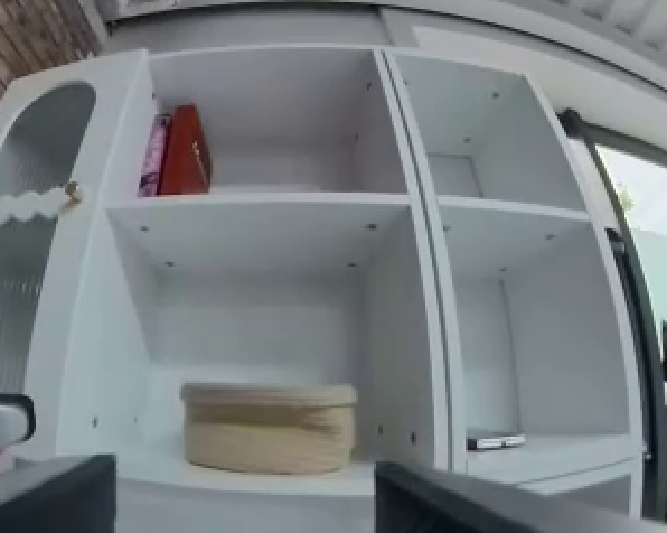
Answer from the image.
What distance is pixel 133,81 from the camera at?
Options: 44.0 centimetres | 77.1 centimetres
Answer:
44.0 centimetres
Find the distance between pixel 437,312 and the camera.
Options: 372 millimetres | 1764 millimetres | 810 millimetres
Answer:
372 millimetres
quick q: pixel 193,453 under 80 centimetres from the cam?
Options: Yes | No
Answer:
Yes
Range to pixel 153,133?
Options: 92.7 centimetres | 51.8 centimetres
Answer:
51.8 centimetres
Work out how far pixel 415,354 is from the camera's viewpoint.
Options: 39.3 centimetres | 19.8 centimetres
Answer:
39.3 centimetres
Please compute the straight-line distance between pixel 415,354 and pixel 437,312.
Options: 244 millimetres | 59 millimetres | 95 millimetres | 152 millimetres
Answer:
59 millimetres
